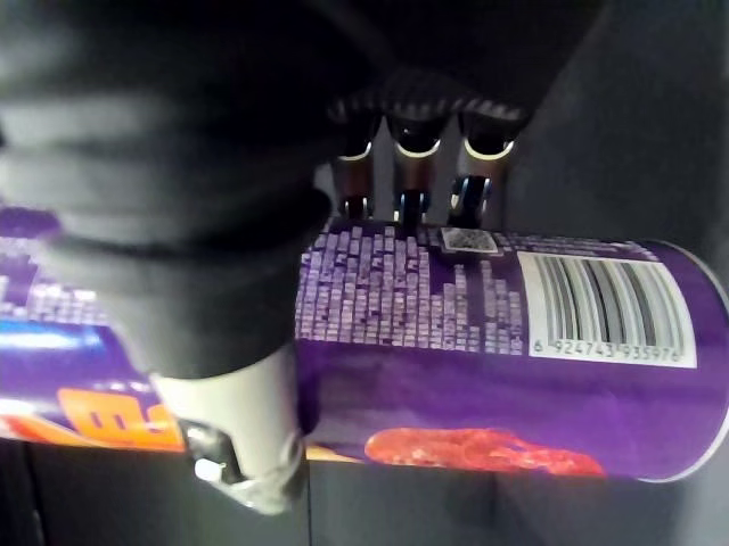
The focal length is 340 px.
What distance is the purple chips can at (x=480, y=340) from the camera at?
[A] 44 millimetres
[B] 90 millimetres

[B]

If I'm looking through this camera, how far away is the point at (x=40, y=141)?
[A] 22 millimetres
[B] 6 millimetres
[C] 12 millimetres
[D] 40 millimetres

[D]

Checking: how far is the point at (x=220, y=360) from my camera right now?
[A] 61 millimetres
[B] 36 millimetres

[A]

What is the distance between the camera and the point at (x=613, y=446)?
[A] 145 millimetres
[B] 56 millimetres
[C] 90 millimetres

[C]

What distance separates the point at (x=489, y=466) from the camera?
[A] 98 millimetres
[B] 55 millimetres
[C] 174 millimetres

[A]

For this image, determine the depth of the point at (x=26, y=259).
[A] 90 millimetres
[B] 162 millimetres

[A]

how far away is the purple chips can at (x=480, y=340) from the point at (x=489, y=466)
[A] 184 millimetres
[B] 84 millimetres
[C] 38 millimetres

[C]

